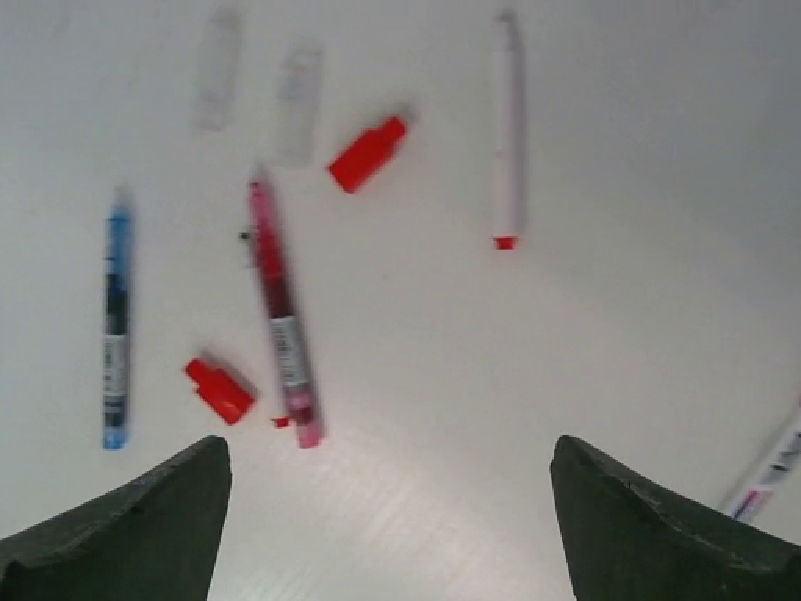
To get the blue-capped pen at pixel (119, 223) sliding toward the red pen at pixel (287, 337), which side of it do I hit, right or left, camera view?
left
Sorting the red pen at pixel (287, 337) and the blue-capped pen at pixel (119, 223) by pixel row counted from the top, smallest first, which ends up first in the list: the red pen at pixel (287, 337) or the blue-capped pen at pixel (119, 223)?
the blue-capped pen
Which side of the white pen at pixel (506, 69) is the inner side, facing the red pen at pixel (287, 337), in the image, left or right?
left
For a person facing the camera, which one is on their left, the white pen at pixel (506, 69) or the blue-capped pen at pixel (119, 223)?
the white pen
